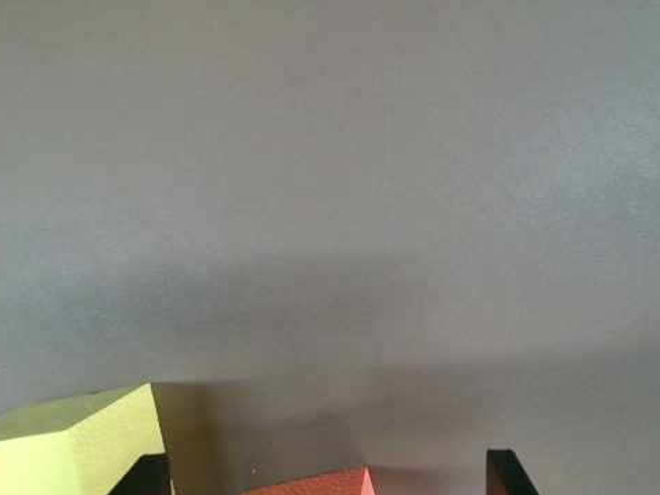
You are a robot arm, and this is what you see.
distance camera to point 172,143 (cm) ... 25
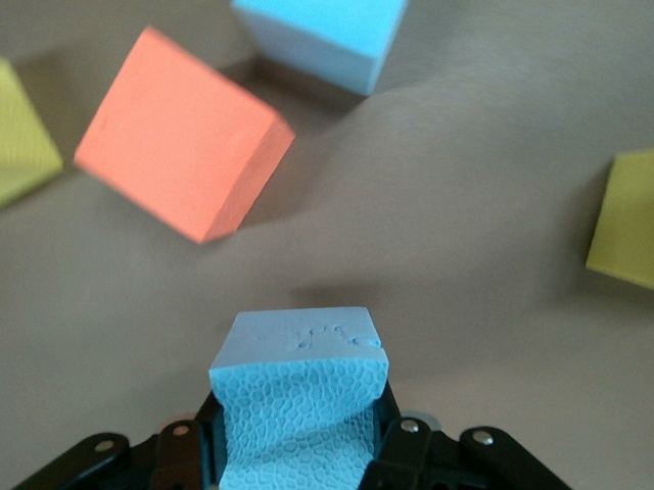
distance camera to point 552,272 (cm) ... 21
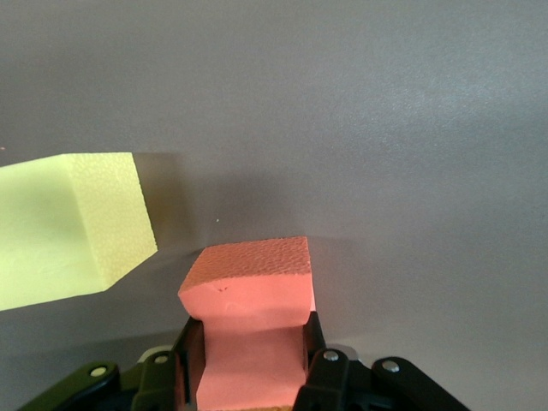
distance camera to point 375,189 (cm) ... 19
